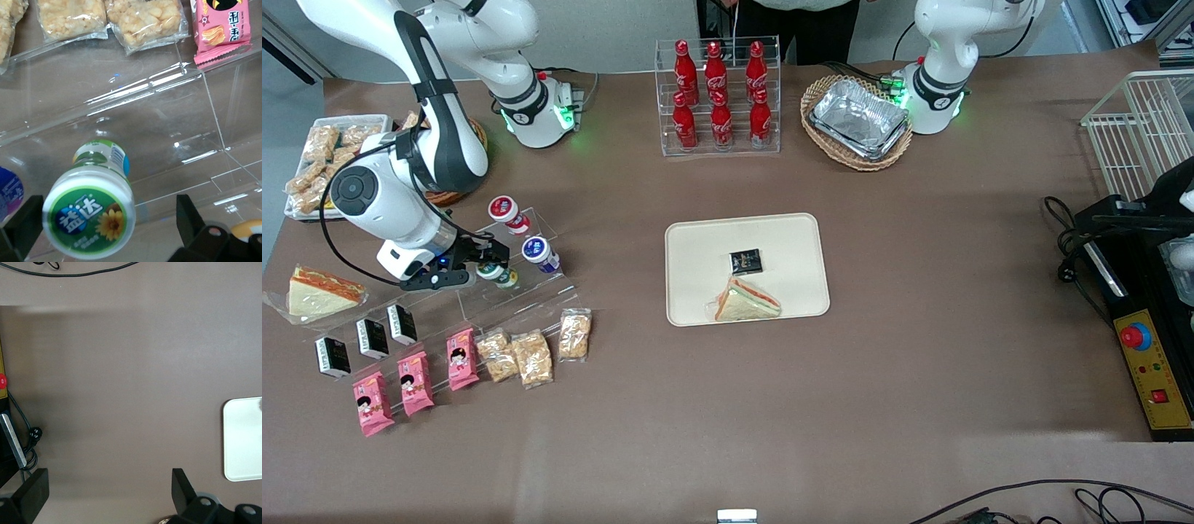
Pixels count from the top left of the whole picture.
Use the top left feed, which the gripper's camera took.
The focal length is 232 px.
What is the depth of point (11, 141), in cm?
29.8
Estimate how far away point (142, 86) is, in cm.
28.6
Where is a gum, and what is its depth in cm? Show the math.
Location: (89, 215)
Edges: (43, 207), (133, 194)
Apparent size = √((133 − 43)² + (207 − 194)²) = 91 px
Actual size ≈ 5.3 cm
Distance = focal length × actual size ÷ apparent size = 232 × 5.3 ÷ 91 = 13.5 cm
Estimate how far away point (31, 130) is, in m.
0.295
